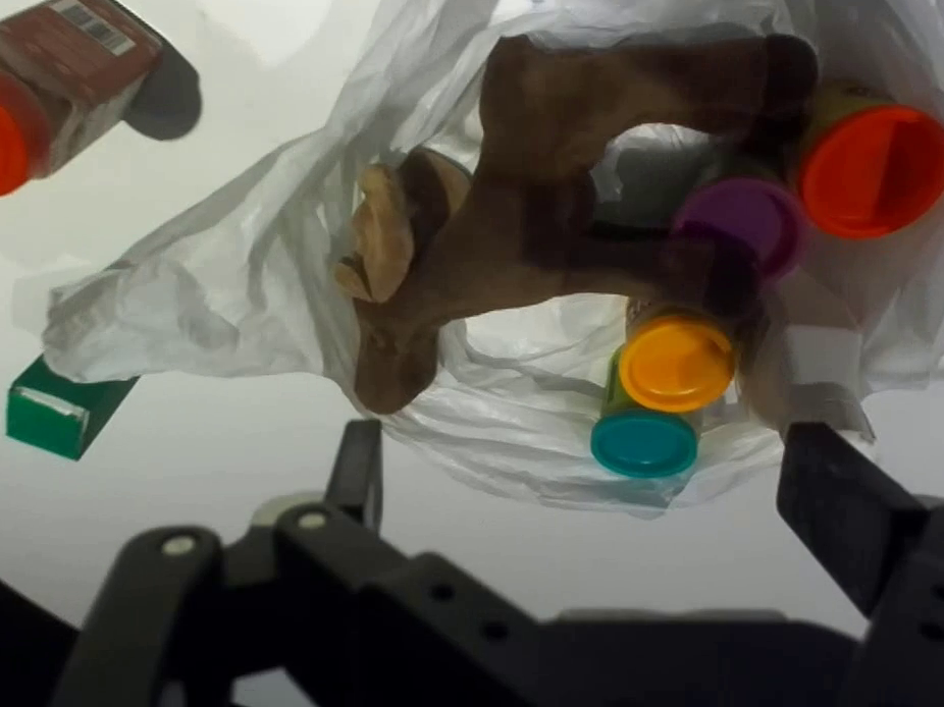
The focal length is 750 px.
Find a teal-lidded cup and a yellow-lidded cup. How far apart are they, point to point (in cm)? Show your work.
Teal-lidded cup: pixel (644, 444), depth ≈ 36.7 cm
Yellow-lidded cup: pixel (676, 364), depth ≈ 34.2 cm
Gap across the image ≈ 4.1 cm
Depth gap = 36.7 − 34.2 = 2.5 cm
Total distance = √(gap across the image² + depth gap²) = √(4.1² + 2.5²) = 4.8 cm
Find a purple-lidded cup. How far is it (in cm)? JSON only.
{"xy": [746, 212], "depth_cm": 29.6}
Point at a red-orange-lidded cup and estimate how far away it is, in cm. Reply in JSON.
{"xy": [877, 173], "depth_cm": 28.2}
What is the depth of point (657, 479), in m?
0.386
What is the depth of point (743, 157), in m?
0.304
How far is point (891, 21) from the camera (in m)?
0.254
